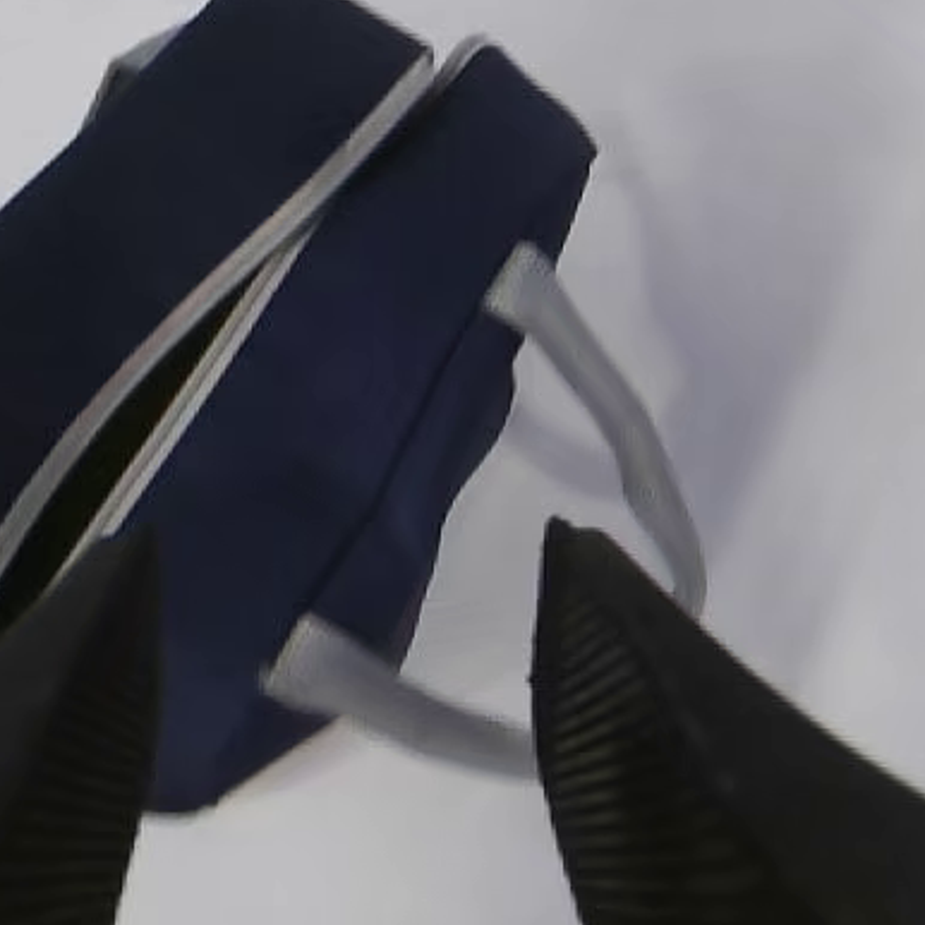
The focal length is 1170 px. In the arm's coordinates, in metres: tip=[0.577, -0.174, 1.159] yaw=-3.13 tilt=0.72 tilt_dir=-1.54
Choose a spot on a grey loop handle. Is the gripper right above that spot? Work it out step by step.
Grey loop handle: at (327, 672)
Spot straight below the gripper: (343, 667)
Error right in the picture ≈ -0.004 m
Error up in the picture ≈ -0.001 m
Picture right, in the arm's axes = (cos(yaw), sin(yaw)) = (cos(-3.13), sin(-3.13)) = (-1.000, -0.012)
Picture up, in the arm's axes = (-sin(yaw), cos(yaw)) = (0.012, -1.000)
Move = error right · picture right + error up · picture up = -0.004 · (-1.000, -0.012) + (-0.001) · (0.012, -1.000) = (0.004, 0.001) m
Target = tip + move = (0.577, -0.174) + (0.004, 0.001) = (0.581, -0.173) m
Distance to move = √(0.004² + 0.001²) = 0.004 m
Lined up (within 0.02 m)? 0.004 < 0.02, so yes
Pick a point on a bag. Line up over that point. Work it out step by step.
Bag: at (231, 334)
Spot straight below the gripper: (343, 667)
Error right in the picture ≈ -0.026 m
Error up in the picture ≈ 0.075 m
Picture right, in the arm's axes = (cos(yaw), sin(yaw)) = (cos(-3.13), sin(-3.13)) = (-1.000, -0.012)
Picture up, in the arm's axes = (-sin(yaw), cos(yaw)) = (0.012, -1.000)
Move = error right · picture right + error up · picture up = -0.026 · (-1.000, -0.012) + 0.075 · (0.012, -1.000) = (0.027, -0.075) m
Target = tip + move = (0.577, -0.174) + (0.027, -0.075) = (0.604, -0.249) m
Distance to move = √(0.027² + (-0.075)²) = 0.080 m
Already lined up (within 0.02 m)? 0.080 ≥ 0.02, so no
